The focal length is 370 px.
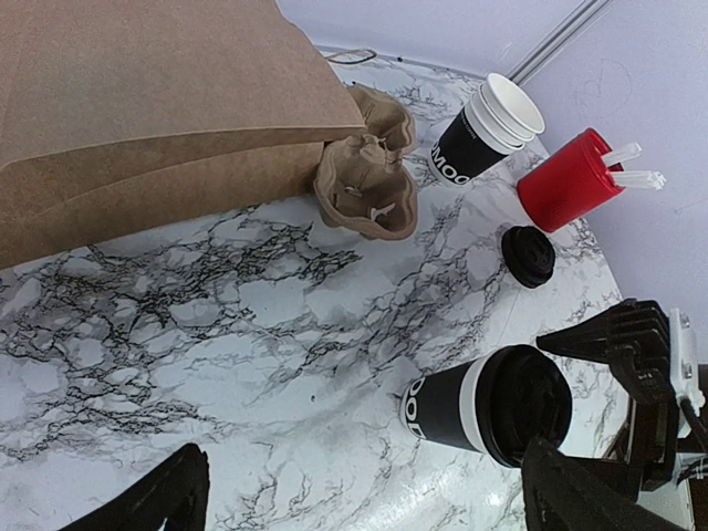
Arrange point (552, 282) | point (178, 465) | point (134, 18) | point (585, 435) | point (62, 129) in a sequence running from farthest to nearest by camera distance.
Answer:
point (552, 282)
point (585, 435)
point (134, 18)
point (62, 129)
point (178, 465)

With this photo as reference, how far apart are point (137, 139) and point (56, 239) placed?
0.392ft

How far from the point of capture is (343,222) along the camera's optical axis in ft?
1.026

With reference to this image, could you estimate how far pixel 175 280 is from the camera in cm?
27.2

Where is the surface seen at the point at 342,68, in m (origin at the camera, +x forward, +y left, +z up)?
(0.479, 0.026, 0.292)

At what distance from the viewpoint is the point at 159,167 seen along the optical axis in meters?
0.230

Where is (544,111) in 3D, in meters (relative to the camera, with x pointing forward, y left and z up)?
(0.740, -0.427, 0.375)

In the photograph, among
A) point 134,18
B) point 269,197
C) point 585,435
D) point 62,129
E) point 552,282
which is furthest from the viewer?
point 552,282

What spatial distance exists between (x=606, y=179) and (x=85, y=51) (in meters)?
0.594

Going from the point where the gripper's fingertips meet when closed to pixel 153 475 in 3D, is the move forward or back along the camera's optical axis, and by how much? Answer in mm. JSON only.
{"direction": "back", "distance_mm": 22}

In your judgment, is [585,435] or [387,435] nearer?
[387,435]

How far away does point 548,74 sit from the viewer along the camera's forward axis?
2.315ft

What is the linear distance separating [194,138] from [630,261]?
80.9 centimetres

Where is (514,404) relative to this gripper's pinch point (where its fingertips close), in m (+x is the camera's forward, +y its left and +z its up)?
(0.120, -0.097, -0.030)

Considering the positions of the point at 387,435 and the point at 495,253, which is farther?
the point at 495,253

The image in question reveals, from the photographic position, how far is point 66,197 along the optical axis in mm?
190

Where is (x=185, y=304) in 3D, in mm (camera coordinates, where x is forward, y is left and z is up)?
(269, 137, -25)

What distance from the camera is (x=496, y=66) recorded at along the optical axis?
710 millimetres

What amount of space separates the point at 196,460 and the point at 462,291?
0.361 m

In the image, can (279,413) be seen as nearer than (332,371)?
Yes

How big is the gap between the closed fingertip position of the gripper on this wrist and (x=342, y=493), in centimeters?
21.3

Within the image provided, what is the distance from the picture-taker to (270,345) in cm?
28.9

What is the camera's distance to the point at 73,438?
0.190m

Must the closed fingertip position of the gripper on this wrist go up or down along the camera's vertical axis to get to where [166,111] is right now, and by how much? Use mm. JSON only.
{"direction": "up", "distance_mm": 150}

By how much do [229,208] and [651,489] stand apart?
1.208ft

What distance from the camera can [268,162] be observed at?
29.6 centimetres

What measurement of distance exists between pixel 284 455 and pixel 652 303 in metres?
0.258
